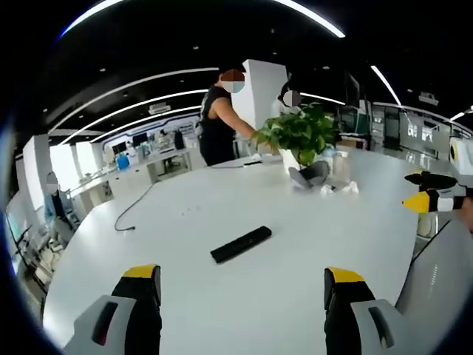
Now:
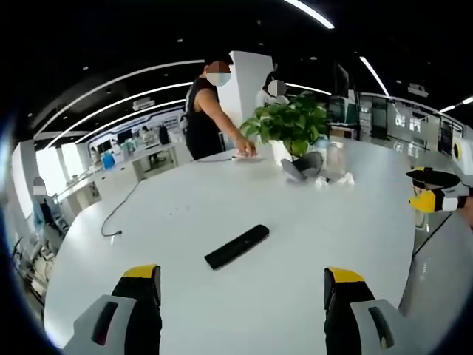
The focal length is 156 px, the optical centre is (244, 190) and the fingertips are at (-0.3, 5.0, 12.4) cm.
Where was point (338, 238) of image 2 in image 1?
[337, 242]
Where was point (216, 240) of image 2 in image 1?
[221, 238]
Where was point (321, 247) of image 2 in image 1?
[320, 249]
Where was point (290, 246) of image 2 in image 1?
[290, 247]
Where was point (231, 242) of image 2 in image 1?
[236, 240]
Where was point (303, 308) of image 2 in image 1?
[303, 307]
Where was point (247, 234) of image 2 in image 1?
[252, 234]
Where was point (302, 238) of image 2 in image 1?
[303, 240]
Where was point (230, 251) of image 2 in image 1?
[234, 247]
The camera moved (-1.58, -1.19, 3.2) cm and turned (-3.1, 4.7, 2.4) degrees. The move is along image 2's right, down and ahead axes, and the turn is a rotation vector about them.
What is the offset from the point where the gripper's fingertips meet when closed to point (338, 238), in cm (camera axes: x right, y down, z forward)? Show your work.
Match in image 1: (337, 242)
Lens distortion: large, but it mostly cancels out here
Without the rotation = (337, 242) rotated by (3.1, -4.7, -2.4) degrees = (321, 227)
Parallax in x = 321 − 338 = -17 px
Pixels from centre = 321 − 244 = 77 px
Depth = (focal length × move right − pixels from centre × move ahead) ÷ parallax = (156 × (-1.58) − 77 × 3.2) ÷ (-17) = (-246.48 − 246.4) ÷ (-17) = -492.88 ÷ (-17) = 29.0 cm
Right of the camera ≈ 20.7 cm
Down from the camera ≈ 10.6 cm
From the fingertips = (right, down, depth) − fingertips = (20.7, 10.6, 29.0) − (-0.3, 5.0, 12.4) = (21.0, 5.6, 16.6) cm
Is that point where the fingertips would close? no
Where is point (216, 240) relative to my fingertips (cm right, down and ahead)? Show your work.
Match in image 1: (221, 238)
Lens distortion: small
Without the rotation = (221, 238) rotated by (3.1, -4.7, -2.4) degrees = (210, 231)
Parallax in y = 231 − 240 = -9 px, too small to triangulate
Depth ≈ 34.1 cm
Right of the camera ≈ -6.6 cm
Down from the camera ≈ 11.5 cm
From the fingertips = (right, down, depth) − fingertips = (-6.6, 11.5, 34.1) − (-0.3, 5.0, 12.4) = (-6.3, 6.5, 21.7) cm
Is that point where the fingertips would close? no
